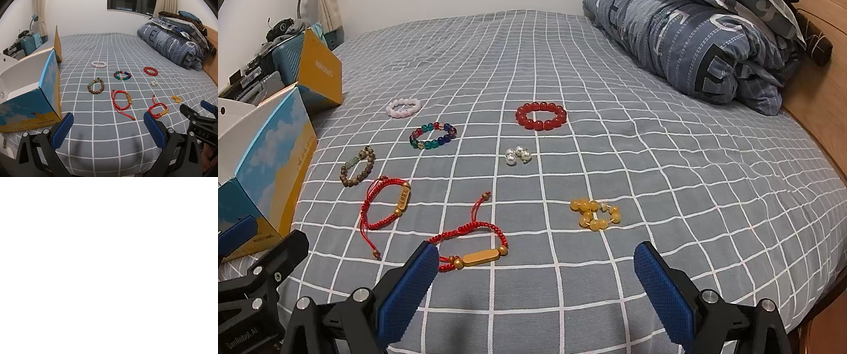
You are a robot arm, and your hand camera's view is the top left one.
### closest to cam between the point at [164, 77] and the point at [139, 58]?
The point at [164, 77]

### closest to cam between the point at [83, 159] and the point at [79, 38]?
The point at [83, 159]

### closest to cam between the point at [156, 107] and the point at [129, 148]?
The point at [129, 148]

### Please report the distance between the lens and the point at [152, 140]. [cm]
Approx. 14.1 centimetres

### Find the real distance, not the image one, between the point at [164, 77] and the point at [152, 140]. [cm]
Approx. 30.9 centimetres

